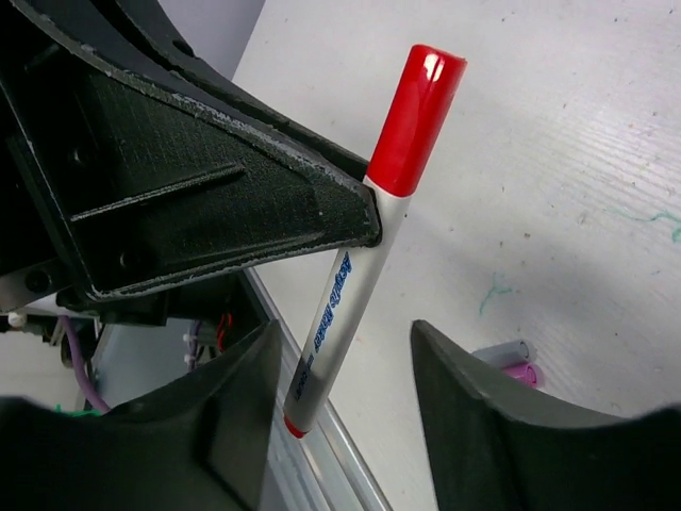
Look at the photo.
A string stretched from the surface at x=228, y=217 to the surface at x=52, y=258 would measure 5.8 centimeters.
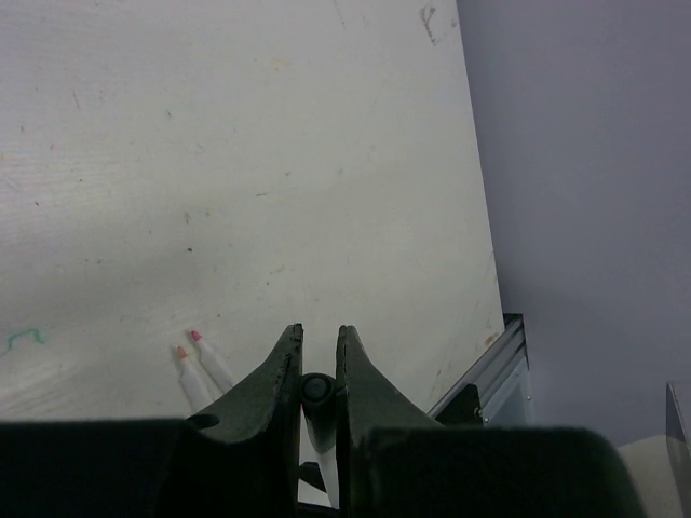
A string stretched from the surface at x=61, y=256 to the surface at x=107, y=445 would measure 22.8 centimeters.
